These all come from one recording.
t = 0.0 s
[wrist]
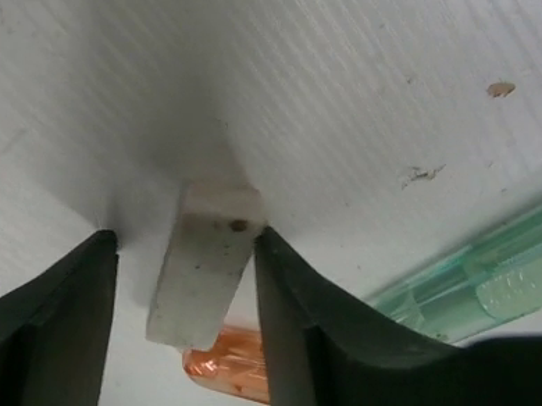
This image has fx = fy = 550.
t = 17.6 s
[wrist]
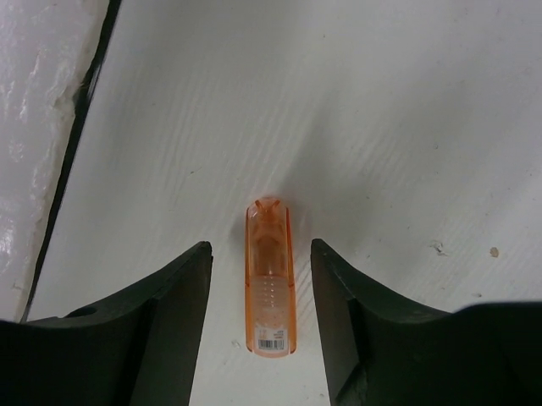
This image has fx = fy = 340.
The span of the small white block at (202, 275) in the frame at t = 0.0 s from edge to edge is 2.1 cm.
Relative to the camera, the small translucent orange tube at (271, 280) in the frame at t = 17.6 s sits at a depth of 16.1 cm.
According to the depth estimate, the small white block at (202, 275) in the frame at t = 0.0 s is 14.6 cm from the camera.
